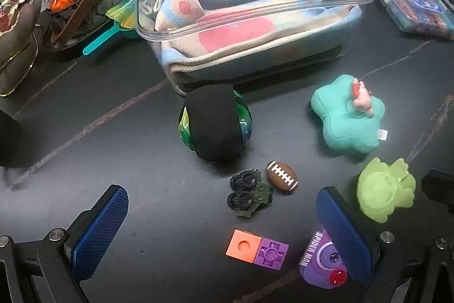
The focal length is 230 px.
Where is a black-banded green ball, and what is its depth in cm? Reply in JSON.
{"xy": [215, 124], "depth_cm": 16.0}
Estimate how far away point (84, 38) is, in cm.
27.9
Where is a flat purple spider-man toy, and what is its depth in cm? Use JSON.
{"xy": [320, 258], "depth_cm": 13.9}
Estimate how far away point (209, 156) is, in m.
0.17
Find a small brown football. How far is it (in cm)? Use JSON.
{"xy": [281, 176], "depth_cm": 17.5}
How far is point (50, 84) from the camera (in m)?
0.28
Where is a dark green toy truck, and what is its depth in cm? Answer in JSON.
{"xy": [249, 195], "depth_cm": 16.5}
